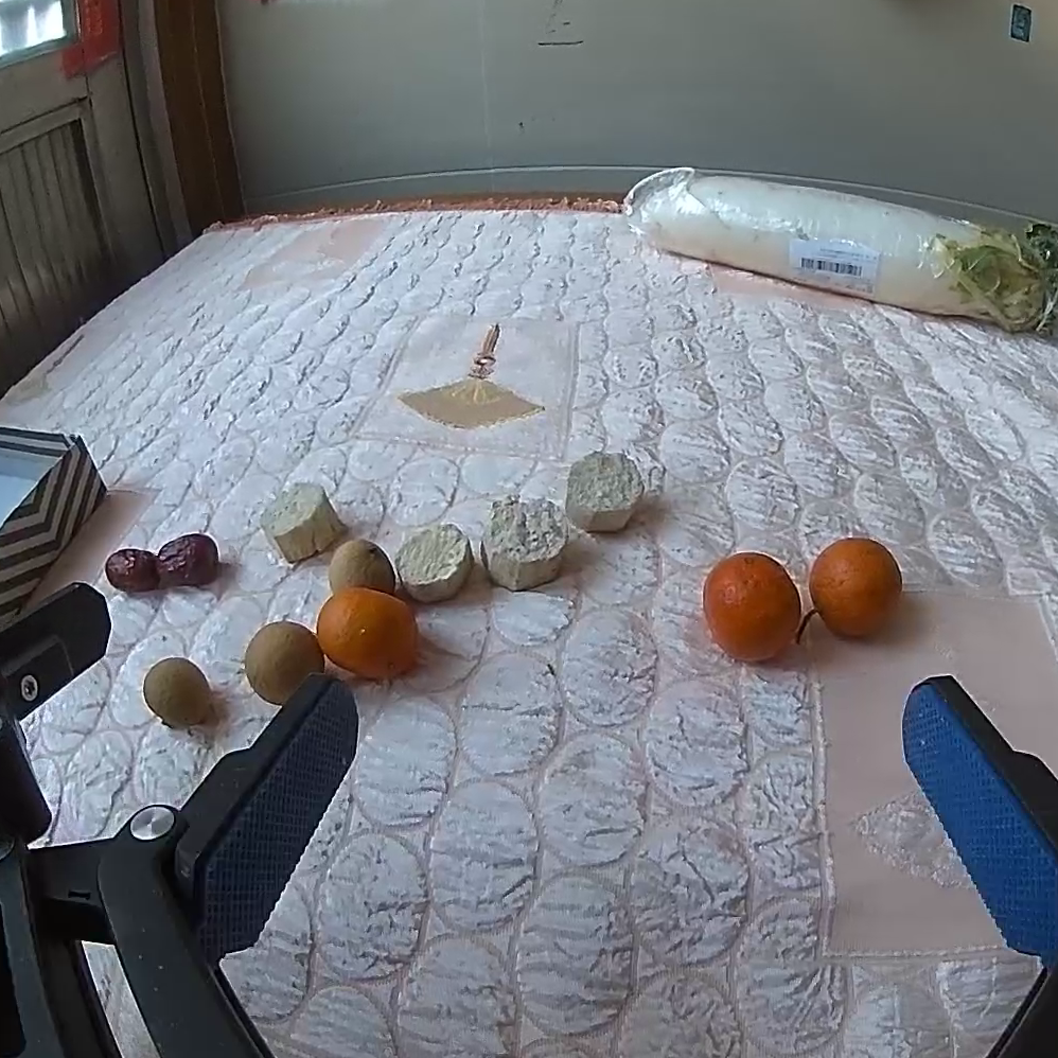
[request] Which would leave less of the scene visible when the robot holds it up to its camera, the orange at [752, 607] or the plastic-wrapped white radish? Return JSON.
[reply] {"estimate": "the plastic-wrapped white radish"}
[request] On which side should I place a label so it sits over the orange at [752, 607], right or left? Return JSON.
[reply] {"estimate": "right"}
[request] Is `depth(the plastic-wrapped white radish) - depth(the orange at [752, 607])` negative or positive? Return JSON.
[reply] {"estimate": "positive"}
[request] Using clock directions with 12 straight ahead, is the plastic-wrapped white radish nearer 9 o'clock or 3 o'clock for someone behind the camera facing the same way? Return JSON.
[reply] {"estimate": "3 o'clock"}
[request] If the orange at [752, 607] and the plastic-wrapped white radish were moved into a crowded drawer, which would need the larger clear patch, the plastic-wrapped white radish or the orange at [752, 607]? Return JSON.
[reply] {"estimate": "the plastic-wrapped white radish"}
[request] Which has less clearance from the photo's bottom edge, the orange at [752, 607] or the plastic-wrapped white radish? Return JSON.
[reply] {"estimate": "the orange"}
